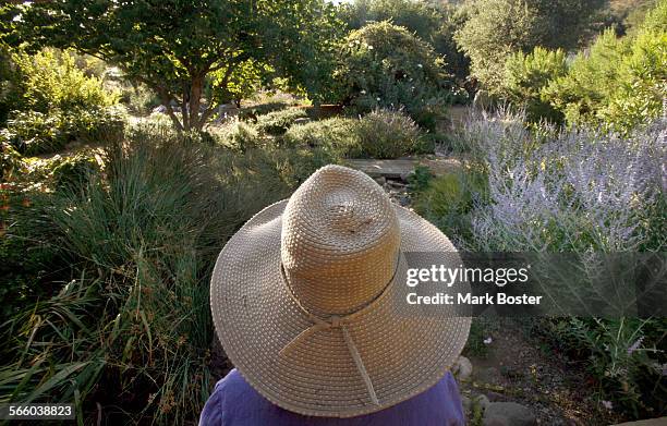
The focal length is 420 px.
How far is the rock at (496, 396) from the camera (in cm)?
239.1
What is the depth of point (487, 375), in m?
2.545
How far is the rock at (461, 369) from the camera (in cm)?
249.2
